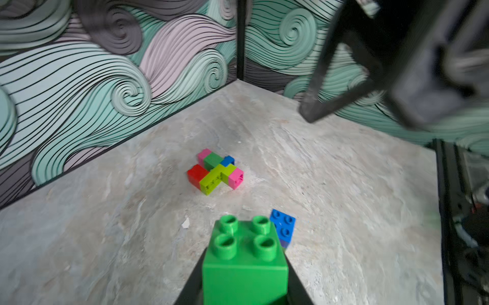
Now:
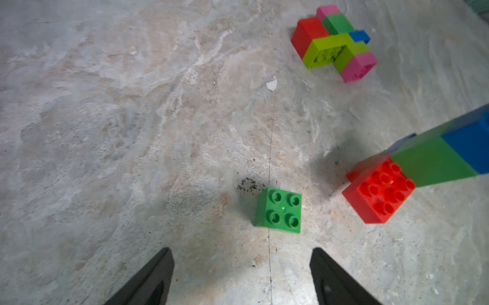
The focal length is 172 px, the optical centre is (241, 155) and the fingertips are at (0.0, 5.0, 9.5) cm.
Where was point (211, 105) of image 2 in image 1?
[144, 271]
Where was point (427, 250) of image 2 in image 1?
[326, 280]
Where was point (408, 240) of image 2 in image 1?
[313, 281]
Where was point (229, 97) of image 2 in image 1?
[157, 254]
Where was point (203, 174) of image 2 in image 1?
out of view
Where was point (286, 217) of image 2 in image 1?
out of view
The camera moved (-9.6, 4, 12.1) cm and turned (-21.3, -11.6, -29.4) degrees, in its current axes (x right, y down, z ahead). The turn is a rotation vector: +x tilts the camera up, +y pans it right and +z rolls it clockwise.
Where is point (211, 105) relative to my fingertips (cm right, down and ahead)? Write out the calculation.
In image 1: (144, 271)
Lens distortion: small, but non-square pixels can throw off triangulation
Depth ≈ 21.7 cm
Right of the camera ≈ -3.8 cm
Down from the camera ≈ -5.9 cm
Offset = (right, down, depth) − fingertips = (-3.8, -5.9, 21.7) − (0.0, 5.0, 9.5) = (-3.8, -10.9, 12.2) cm
Between the fingers? no
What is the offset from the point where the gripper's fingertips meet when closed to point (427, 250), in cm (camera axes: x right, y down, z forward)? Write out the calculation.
In image 1: (326, 280)
Lens distortion: small
Without the rotation = (326, 280) rotated by (21.3, 11.6, 29.4) degrees = (298, 236)
Shift in x = 298 − 427 = -129 px
Pixels from centre = 298 − 241 = 57 px
Depth = (focal length × move right − pixels from centre × move ahead) / shift = (172 × (-9.6) − 57 × 12.1) / (-129) = (-1651.2 − 689.7) / (-129) = -2340.9 / (-129) = 18.1 cm
Right of the camera ≈ 19.7 cm
Down from the camera ≈ 9.4 cm
Offset = (right, down, depth) − fingertips = (19.7, 9.4, 18.1) − (0.0, 5.0, 9.5) = (19.7, 4.4, 8.6) cm
Between the fingers? no
